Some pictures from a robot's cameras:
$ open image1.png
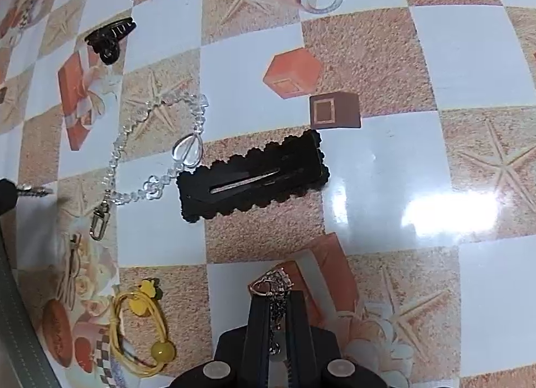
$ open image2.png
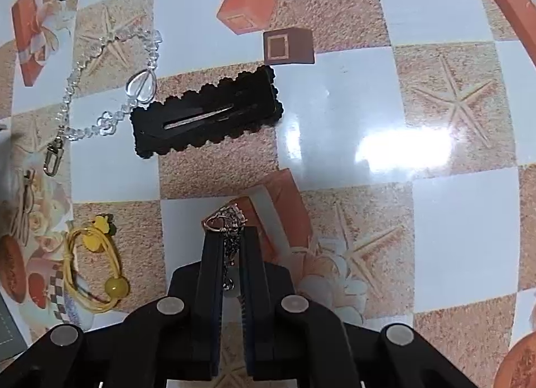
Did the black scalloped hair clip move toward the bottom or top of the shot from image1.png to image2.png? top
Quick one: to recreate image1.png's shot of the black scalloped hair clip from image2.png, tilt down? no
